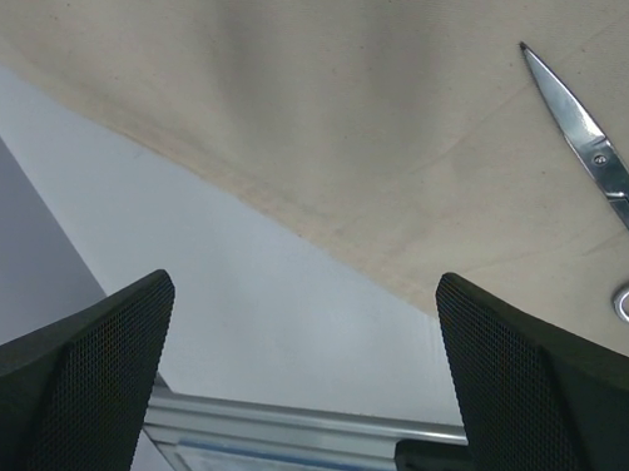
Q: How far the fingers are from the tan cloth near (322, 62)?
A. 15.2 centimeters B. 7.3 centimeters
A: B
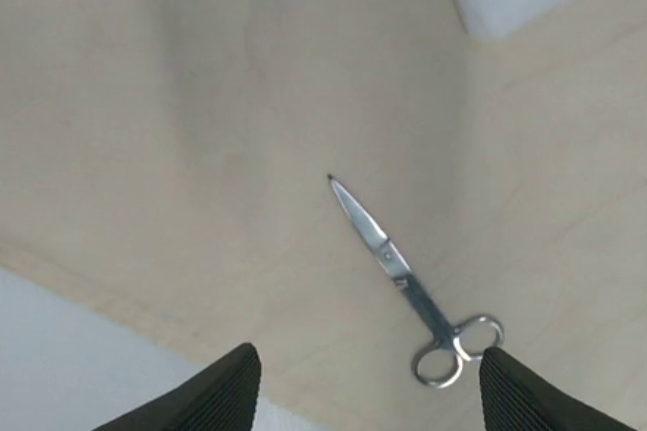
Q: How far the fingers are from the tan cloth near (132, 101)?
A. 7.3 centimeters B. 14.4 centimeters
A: B
